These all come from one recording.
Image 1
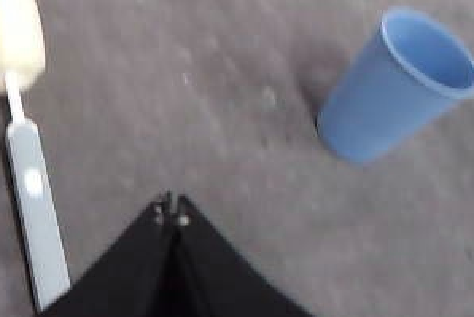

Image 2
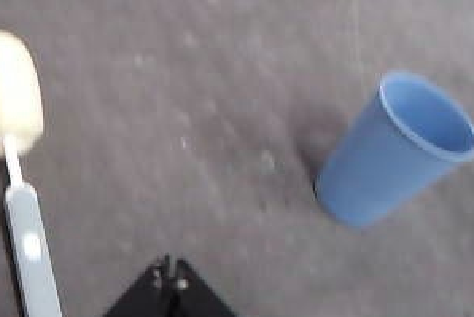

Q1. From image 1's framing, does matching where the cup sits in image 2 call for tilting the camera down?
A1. no

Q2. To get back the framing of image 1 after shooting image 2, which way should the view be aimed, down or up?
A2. down

